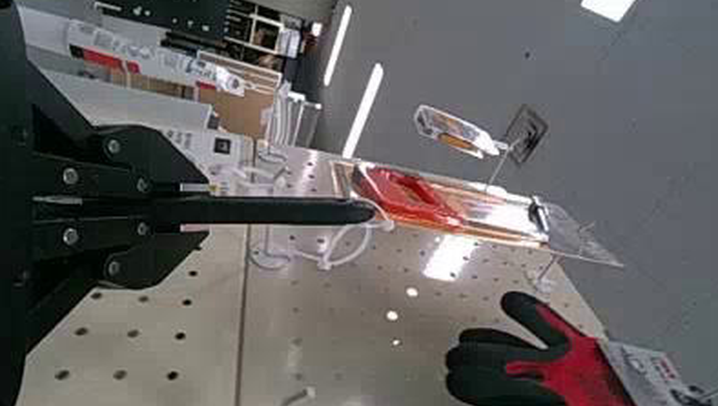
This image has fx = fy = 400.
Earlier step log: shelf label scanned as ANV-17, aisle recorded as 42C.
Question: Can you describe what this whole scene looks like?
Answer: This looks like a store display seen at a tilted angle, with a pegboard holding packaged goods on hooks. A black gripper reaches in from the left towards a clear package with something red and orange inside, and a glove hangs nearby. Bright ceiling lights and a grey floor or ceiling surface fill much of the background.

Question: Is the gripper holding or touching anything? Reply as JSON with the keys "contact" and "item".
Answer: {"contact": "appears to be touching or right beside it", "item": "white loop-shaped hook or tag at the end of a clear package with a red and orange item"}

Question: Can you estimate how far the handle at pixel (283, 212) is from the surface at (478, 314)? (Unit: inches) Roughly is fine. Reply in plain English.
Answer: ~13 inches

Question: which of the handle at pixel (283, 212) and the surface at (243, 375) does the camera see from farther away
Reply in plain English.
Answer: Probably the surface at (243, 375).

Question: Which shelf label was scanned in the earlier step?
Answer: The label was ANV-17.

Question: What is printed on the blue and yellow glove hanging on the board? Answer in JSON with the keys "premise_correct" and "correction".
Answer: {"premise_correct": false, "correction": "The glove is black and red, not blue and yellow, and any print on it can't be read here."}

